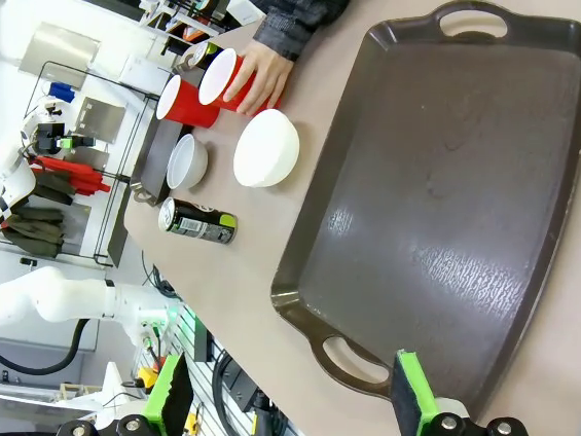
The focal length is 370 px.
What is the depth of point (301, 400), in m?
0.420
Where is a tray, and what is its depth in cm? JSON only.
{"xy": [421, 247], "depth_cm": 34.0}
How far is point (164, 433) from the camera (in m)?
0.099
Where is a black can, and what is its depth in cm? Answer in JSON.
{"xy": [181, 218], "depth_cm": 52.5}
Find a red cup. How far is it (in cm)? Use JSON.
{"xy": [179, 105], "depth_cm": 66.6}
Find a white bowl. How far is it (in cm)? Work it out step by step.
Location: (267, 146)
Endpoints: (250, 186), (285, 116)
Size in pixels = sqrt((285 - 250)^2 + (186 - 116)^2) = 78 px
Real size: about 10.4 cm
Depth = focal length * real size / size in pixels = 370 * 10.4 / 78 = 49.3 cm
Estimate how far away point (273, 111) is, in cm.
48.2
